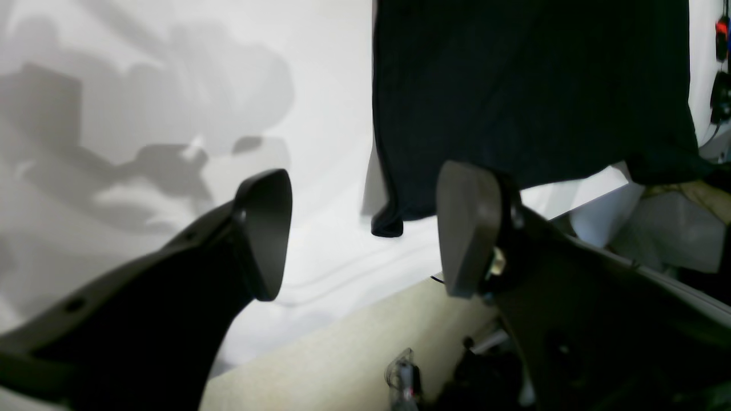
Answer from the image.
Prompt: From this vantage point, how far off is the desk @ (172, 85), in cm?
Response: Its depth is about 18.3 centimetres.

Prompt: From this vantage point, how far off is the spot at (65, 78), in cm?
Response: Its depth is about 16.4 centimetres.

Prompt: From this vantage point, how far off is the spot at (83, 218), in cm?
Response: Its depth is about 19.2 centimetres.

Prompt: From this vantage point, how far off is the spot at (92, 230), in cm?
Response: Its depth is about 19.7 centimetres.

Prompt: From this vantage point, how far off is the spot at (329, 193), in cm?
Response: Its depth is about 26.1 centimetres.

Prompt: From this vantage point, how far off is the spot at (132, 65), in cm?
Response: Its depth is about 17.3 centimetres.

